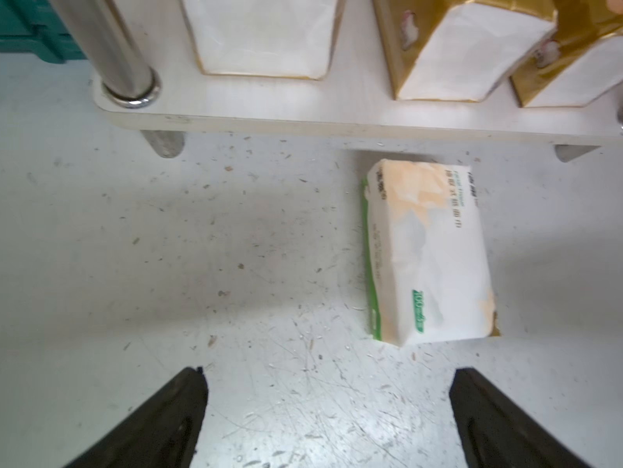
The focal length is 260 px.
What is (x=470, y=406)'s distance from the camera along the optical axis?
0.083m

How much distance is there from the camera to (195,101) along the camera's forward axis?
0.559 feet

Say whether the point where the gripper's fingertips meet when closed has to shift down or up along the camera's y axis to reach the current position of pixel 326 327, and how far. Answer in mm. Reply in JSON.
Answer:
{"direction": "down", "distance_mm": 23}

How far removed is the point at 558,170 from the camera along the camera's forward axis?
0.308 metres

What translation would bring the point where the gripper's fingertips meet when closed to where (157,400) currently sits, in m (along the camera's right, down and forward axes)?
(-0.052, -0.005, -0.015)

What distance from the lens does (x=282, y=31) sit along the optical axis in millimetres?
150

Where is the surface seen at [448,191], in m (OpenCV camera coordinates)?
(0.112, -0.033, 0.204)

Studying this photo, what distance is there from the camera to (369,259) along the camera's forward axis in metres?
0.221

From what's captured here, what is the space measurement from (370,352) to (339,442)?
6.6 centimetres

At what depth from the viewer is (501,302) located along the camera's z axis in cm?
25.3

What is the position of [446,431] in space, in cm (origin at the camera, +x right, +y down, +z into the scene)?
(11.7, 15.9, 21.7)

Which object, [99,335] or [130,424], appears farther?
[99,335]

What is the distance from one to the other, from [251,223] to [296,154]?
0.074 meters

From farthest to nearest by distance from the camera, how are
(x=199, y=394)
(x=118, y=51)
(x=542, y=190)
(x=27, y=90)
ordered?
(x=542, y=190), (x=27, y=90), (x=118, y=51), (x=199, y=394)

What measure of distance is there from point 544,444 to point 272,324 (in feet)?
0.581

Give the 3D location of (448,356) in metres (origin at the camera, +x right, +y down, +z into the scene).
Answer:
(0.127, 0.105, 0.232)

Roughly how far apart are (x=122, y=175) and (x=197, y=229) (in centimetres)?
6.9

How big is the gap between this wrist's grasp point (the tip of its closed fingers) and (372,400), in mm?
147

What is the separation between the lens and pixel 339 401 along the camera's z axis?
208 mm

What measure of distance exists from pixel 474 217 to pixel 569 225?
19.7 cm

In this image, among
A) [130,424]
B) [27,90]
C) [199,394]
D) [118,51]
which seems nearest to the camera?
[130,424]

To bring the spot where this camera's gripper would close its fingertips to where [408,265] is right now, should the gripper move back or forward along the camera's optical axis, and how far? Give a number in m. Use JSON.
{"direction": "forward", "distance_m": 0.092}

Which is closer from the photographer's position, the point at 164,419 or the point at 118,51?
the point at 164,419

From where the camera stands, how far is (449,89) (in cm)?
19.3

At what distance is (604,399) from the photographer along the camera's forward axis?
0.251 meters

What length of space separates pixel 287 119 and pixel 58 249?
183 millimetres

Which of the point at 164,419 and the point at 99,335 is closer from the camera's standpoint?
the point at 164,419
